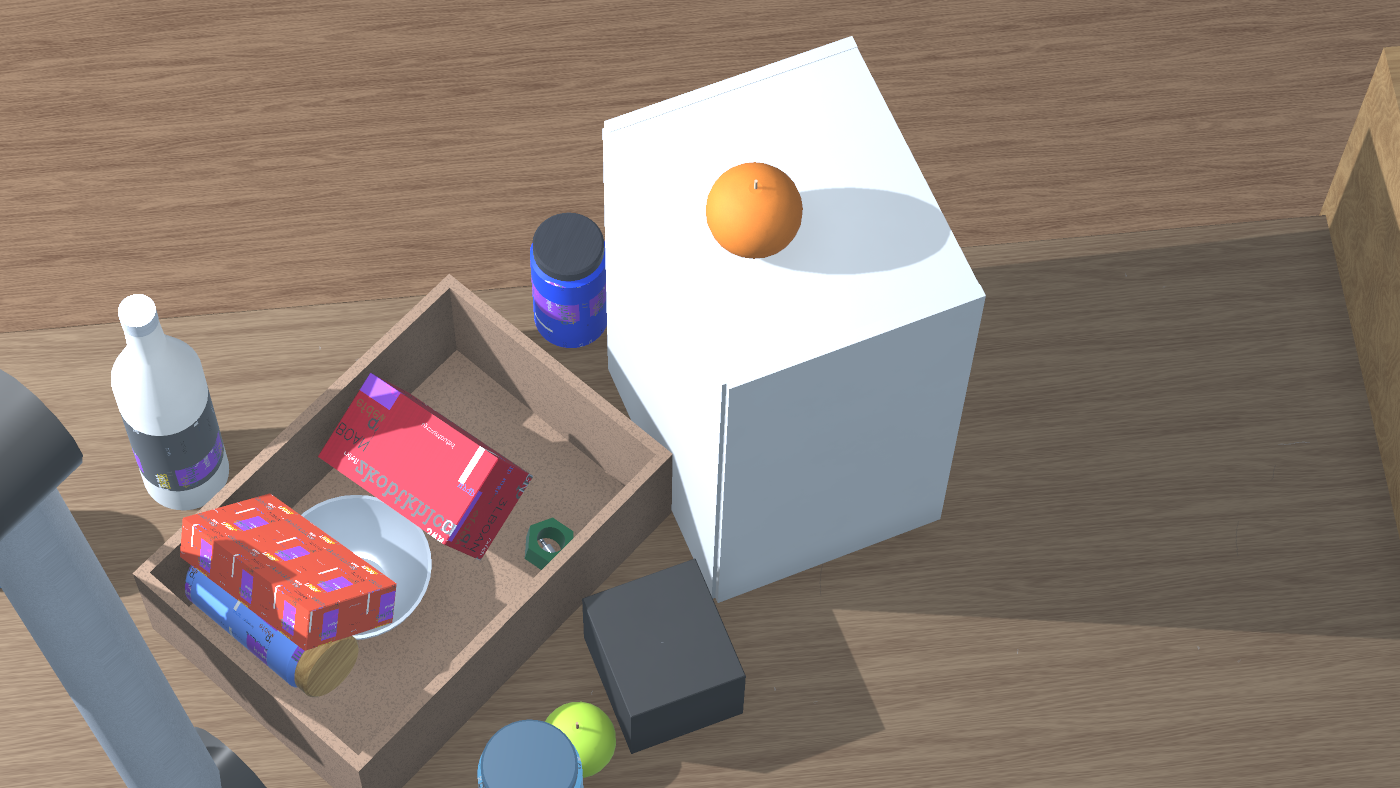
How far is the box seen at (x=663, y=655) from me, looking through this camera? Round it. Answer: About 9 feet
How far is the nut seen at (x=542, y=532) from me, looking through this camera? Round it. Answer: About 9 feet
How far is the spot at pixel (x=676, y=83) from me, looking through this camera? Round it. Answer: About 13 feet
